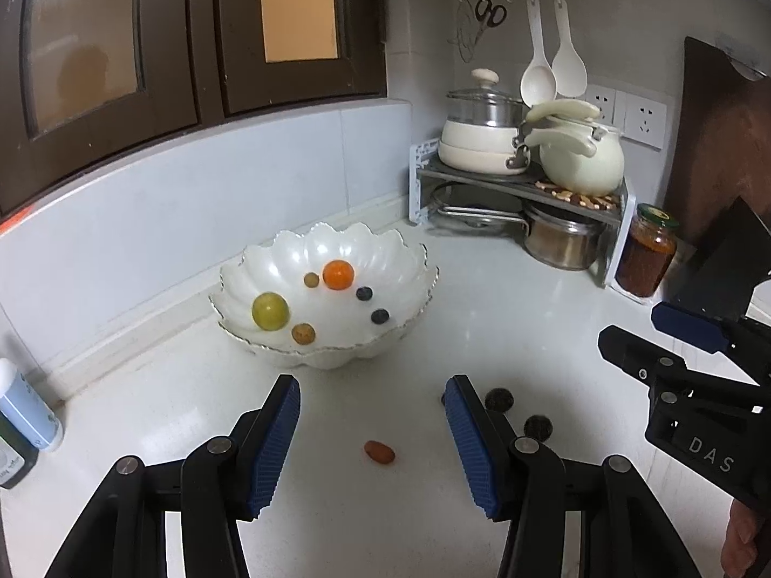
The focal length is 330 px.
[request] To pick up the yellow-green fruit at [269, 311], how wide is it across?
[reply] 4.6 cm.
[request] Find the distance between the dark berry at [497, 399] and the camera.
[reply] 29.5 cm.
